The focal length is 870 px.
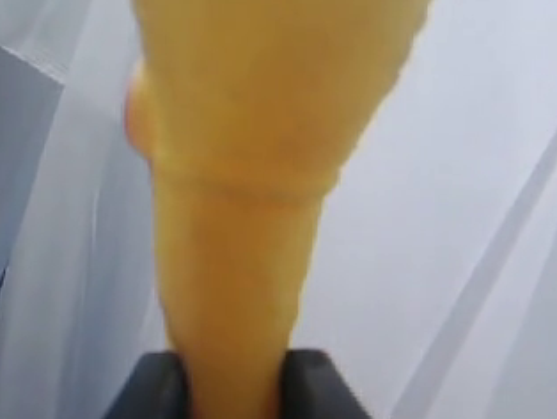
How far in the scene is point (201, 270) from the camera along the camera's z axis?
0.331ft

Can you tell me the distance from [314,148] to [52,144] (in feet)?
2.194

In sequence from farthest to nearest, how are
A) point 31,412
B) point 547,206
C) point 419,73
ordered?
point 31,412 > point 419,73 > point 547,206

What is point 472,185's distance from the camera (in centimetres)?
50.4

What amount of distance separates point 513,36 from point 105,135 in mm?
341

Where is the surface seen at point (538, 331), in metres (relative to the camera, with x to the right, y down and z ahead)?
(0.138, 0.064, 0.478)

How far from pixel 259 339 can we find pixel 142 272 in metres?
0.560

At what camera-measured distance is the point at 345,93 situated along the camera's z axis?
0.295 ft

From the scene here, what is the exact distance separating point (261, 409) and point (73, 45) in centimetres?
66.4

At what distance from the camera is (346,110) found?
91mm

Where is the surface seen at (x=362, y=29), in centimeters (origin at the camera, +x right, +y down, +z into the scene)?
(0.8, -1.8, 8.6)

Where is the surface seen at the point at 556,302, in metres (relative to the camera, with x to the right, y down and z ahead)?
(0.147, 0.049, 0.476)

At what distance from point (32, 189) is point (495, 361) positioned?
1.399 feet

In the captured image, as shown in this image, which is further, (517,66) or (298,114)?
(517,66)

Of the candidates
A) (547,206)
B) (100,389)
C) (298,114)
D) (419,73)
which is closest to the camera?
(298,114)

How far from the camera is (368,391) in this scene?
1.702 feet

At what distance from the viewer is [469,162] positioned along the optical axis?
1.664 feet

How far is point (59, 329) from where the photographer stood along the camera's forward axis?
0.717m

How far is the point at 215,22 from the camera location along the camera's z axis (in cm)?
8.6

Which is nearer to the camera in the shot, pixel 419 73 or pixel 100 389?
pixel 419 73

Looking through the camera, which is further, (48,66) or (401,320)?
(48,66)

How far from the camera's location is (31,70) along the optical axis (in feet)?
2.563

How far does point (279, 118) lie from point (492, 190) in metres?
0.426
